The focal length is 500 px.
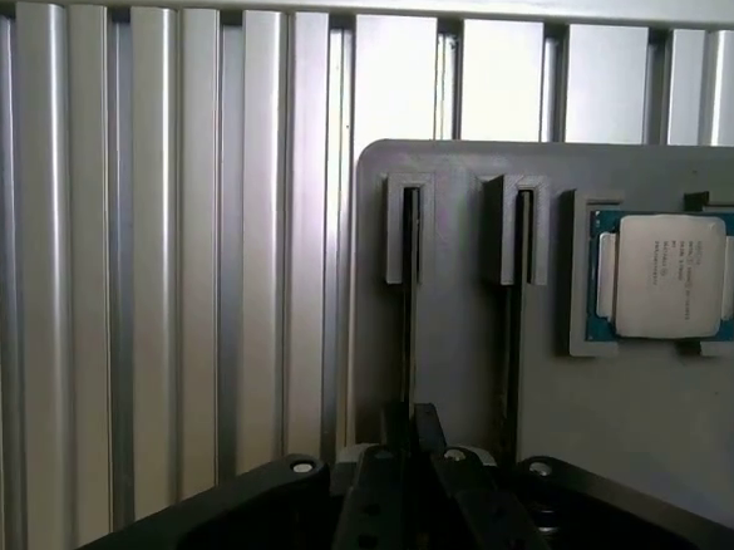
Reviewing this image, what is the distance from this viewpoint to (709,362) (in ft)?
0.596

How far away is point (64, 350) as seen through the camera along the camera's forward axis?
18.2cm

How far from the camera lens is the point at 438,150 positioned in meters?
0.175

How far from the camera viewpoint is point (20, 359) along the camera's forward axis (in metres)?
0.183

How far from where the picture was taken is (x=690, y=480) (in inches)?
7.23

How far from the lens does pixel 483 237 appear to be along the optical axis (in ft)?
0.577

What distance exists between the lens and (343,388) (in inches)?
7.31

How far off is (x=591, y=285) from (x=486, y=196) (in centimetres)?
4.7

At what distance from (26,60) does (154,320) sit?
0.340 ft

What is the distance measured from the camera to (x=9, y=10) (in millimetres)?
177

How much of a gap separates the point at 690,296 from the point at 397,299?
100mm

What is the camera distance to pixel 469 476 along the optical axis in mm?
100

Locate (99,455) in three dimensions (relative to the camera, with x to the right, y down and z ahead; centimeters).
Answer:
(-10.0, 6.7, 18.3)

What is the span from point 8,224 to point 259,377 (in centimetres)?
10.8

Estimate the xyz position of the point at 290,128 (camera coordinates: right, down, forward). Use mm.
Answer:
(-28, -54, 181)

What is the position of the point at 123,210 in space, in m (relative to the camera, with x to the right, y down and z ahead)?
(-0.090, -0.024, 0.182)

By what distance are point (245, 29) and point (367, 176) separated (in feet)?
0.229

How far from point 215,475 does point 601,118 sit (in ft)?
0.648
